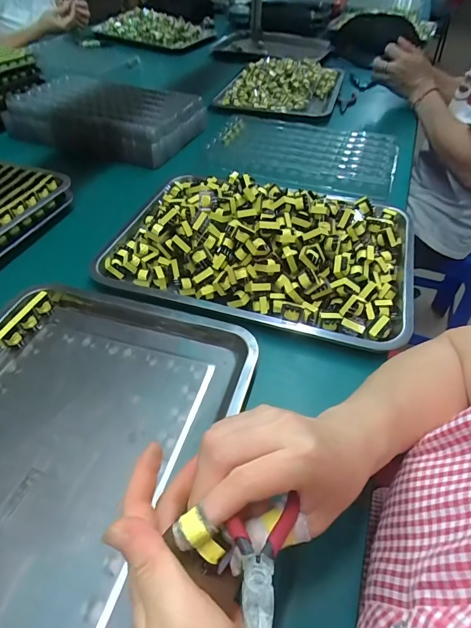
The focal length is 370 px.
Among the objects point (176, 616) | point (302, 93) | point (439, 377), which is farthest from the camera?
point (302, 93)

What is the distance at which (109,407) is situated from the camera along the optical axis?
359mm

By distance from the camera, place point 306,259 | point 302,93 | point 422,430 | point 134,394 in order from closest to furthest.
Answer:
point 422,430
point 134,394
point 306,259
point 302,93

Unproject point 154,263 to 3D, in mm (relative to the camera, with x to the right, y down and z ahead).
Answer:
(-103, -65, 474)

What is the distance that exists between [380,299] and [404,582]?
28.4cm

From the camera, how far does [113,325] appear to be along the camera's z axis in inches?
16.67

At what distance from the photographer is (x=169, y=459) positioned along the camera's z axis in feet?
1.07

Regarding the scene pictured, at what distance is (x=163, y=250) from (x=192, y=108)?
0.44 metres

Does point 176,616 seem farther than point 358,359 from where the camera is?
No

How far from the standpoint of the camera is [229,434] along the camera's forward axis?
221 millimetres

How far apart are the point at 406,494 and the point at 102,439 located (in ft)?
0.84

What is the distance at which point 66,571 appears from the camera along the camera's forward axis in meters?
0.27

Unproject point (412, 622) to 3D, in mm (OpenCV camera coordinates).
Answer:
(94, 165, 198)

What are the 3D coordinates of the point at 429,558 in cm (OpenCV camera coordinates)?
(11.0, 13.8, 21.0)

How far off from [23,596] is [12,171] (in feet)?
1.81

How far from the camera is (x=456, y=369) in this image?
1.074 ft

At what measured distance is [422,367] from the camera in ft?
1.10

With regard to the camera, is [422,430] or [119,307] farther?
[119,307]

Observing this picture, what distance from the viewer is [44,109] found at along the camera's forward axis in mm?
724

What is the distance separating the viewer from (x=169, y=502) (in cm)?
24.0

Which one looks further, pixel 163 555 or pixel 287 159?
pixel 287 159

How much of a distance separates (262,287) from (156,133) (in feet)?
1.37

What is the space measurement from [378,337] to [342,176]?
13.98 inches
